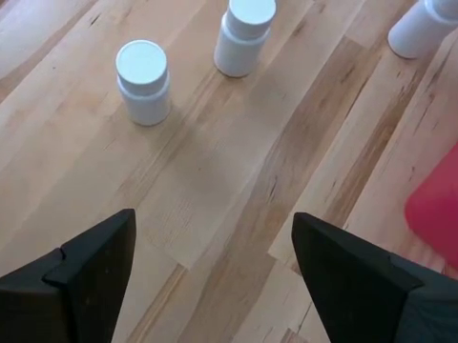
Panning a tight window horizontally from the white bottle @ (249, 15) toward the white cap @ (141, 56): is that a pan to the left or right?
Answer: left
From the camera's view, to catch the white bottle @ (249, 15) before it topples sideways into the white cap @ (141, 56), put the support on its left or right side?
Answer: left
